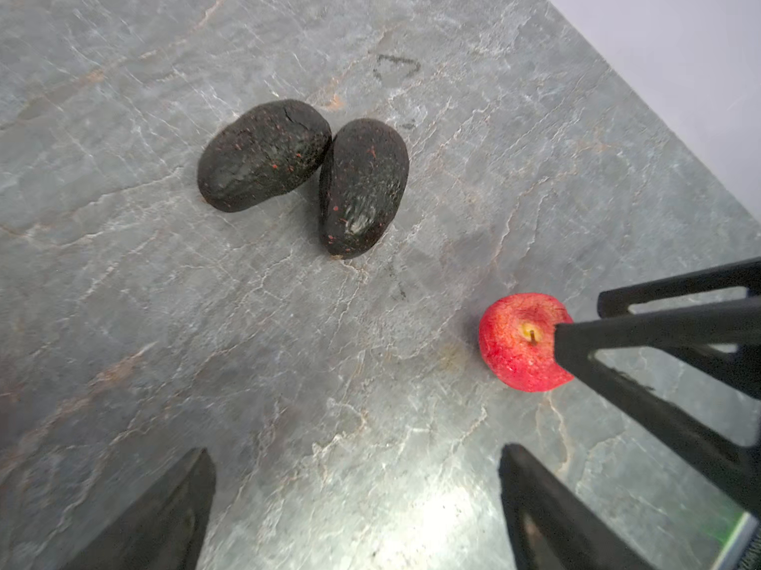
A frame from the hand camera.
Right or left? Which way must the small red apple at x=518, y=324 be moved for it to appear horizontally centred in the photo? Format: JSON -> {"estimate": "left"}
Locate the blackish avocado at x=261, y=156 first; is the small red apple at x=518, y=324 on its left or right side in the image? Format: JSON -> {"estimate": "right"}
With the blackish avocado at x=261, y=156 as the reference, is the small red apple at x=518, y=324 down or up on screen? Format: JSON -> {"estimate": "down"}
